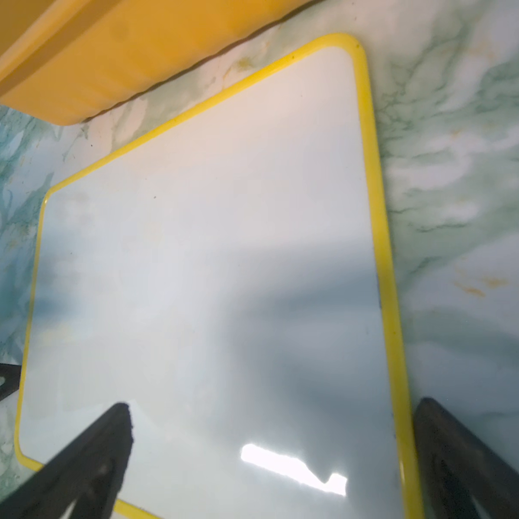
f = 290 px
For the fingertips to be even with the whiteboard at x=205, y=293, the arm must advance 64 millimetres.
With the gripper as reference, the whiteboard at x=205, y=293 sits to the left.
